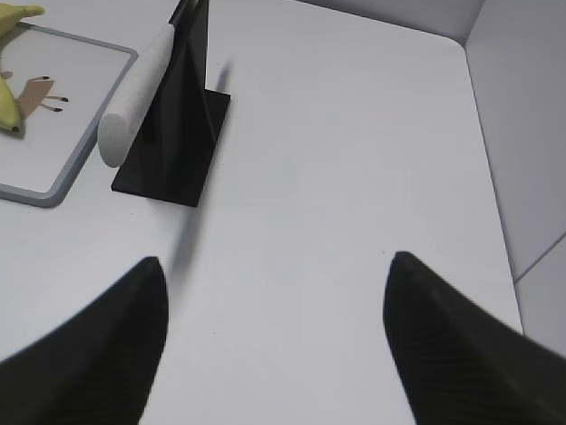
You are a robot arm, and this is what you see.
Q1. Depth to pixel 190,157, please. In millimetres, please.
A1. Approx. 432 mm

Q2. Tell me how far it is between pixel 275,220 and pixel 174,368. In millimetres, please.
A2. Approx. 153 mm

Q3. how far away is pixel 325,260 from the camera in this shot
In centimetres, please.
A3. Approx. 39.9 cm

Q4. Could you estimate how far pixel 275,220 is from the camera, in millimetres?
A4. Approx. 413 mm

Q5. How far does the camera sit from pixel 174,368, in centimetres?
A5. Approx. 32.5 cm

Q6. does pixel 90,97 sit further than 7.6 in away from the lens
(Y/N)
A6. Y

